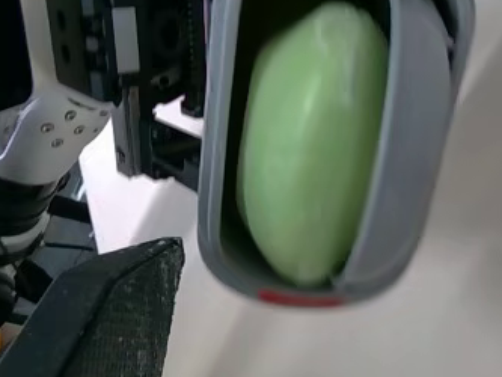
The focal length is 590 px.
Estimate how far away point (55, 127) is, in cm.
26.5
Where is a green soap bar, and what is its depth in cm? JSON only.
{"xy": [315, 100], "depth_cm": 8.5}
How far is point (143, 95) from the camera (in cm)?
18.1
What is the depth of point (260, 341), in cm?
24.2
